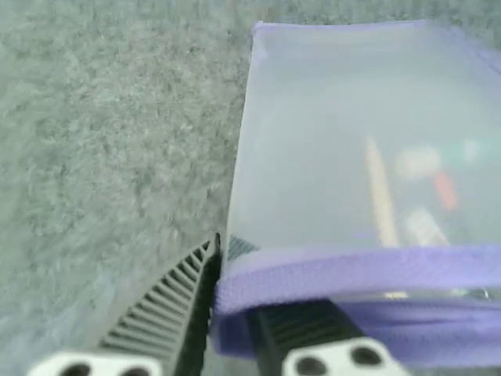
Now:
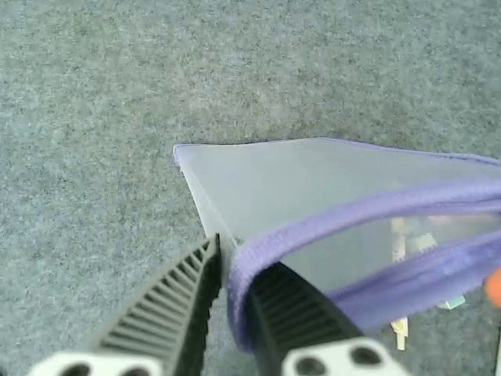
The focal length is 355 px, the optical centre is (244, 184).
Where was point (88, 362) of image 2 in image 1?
on the gripper
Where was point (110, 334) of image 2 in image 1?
on the gripper
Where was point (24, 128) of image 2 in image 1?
out of view
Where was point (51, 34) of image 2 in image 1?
out of view
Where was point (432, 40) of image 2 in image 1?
out of view
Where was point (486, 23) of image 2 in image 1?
out of view
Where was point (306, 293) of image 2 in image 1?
on the gripper
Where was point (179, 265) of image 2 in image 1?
on the gripper
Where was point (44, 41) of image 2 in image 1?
out of view
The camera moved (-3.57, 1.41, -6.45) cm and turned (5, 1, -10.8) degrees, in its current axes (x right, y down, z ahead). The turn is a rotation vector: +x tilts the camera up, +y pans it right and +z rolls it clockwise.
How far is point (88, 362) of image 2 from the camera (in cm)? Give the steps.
In image 1: it moves with the camera, so can't triangulate
Depth ≈ 7.2 cm
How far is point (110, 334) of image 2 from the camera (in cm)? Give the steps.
In image 1: it moves with the camera, so can't triangulate
Depth ≈ 8.3 cm
